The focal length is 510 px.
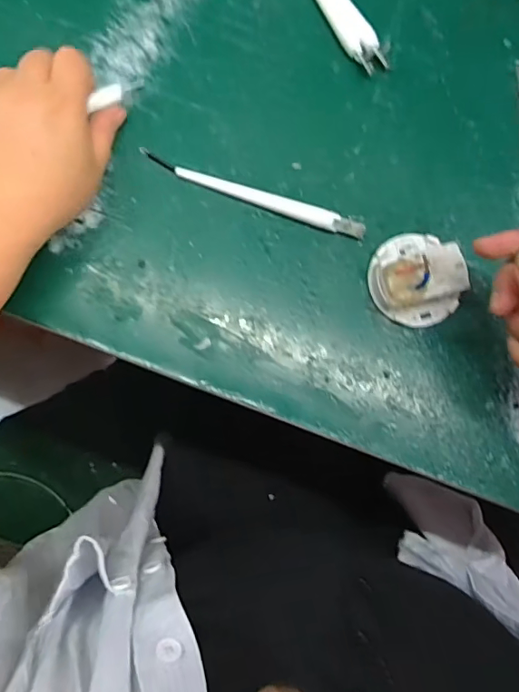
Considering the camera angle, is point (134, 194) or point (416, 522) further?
point (416, 522)

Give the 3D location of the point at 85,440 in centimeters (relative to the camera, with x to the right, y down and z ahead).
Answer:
(-36.2, 19.7, 105.5)

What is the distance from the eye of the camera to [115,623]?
0.26 metres

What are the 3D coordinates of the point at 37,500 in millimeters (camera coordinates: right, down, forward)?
(-449, 313, 1026)

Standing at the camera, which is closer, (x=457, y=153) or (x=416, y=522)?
(x=457, y=153)

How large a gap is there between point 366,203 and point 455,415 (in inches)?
6.17

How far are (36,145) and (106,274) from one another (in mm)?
85

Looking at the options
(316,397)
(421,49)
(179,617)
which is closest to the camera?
(179,617)

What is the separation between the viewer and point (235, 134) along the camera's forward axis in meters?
0.35

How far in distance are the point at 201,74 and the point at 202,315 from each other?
0.17 metres

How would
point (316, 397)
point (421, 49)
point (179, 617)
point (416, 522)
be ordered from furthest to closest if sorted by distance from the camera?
point (416, 522) > point (421, 49) > point (316, 397) > point (179, 617)

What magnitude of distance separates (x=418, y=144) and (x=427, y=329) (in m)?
0.13

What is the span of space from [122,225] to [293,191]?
118mm

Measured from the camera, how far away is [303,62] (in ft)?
1.18

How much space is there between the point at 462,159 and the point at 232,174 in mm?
166

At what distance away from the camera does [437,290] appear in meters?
0.33

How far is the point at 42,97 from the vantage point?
0.919ft

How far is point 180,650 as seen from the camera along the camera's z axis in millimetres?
244

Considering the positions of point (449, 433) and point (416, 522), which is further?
point (416, 522)

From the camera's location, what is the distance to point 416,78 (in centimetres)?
36.9

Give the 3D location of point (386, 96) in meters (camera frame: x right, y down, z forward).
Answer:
(0.091, -0.179, 0.364)

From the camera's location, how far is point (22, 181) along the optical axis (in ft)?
0.90

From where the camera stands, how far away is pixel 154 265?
33.4 cm
